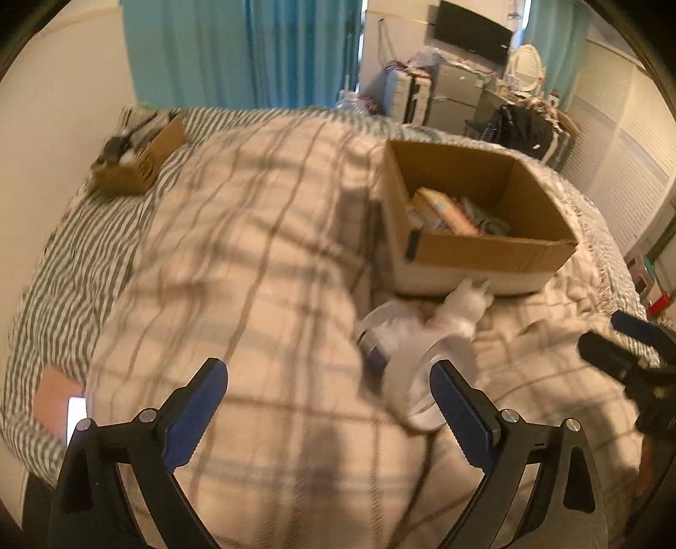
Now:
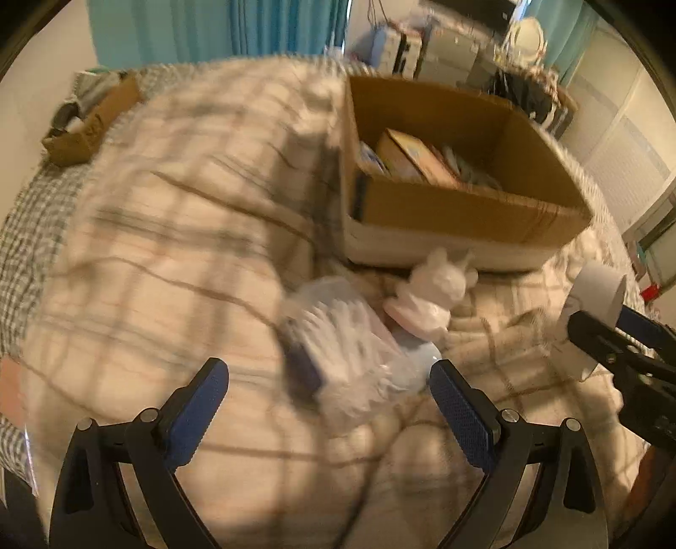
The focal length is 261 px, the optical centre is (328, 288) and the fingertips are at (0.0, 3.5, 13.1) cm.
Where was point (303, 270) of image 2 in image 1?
[365, 300]
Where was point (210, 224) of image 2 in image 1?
[298, 261]
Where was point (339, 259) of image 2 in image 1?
[390, 291]
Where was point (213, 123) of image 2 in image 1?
[281, 177]
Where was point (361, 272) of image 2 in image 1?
[409, 300]
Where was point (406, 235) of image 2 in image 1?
[441, 271]
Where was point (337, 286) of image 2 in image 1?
[395, 308]
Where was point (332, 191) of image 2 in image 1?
[379, 238]
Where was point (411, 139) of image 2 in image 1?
[438, 194]
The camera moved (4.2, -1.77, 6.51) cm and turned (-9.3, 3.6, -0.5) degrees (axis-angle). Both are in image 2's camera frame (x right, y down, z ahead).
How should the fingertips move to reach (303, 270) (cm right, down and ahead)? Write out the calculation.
Same point in image 1: (365, 300)
Lens distortion: small
With the camera's turn undone = (365, 300) rotated by (9.3, -3.6, 0.5) degrees = (349, 258)
Disparity in x = 349 - 303 = 46 px
Pixels from centre = 349 - 328 = 21 px
Depth = (focal length * move right - pixels from centre * move ahead) / disparity = (261 * 4.2 - 21 * 6.51) / 46 = (1096.2 - 136.71) / 46 = 959.49 / 46 = 20.9 cm
Right of the camera = (x - centre x) * depth / focal length = (303 - 328) * 20.9 / 261 = -2.0 cm
Down from the camera = (y - centre y) * depth / focal length = (270 - 288) * 20.9 / 261 = -1.4 cm
Offset = (right, down, depth) - fingertips = (-2.0, -1.4, 20.9) - (0.0, 3.5, 13.1) = (-2.0, -4.9, 7.8) cm
Between the fingers? no
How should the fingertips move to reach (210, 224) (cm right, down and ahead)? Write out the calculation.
Same point in image 1: (298, 261)
Lens distortion: too large to triangulate
Estimated depth: about 17.5 cm
Right of the camera: about -8.8 cm
Down from the camera: about -4.7 cm
Offset = (right, down, depth) - fingertips = (-8.8, -4.7, 17.5) - (0.0, 3.5, 13.1) = (-8.8, -8.2, 4.4) cm
Between the fingers? no
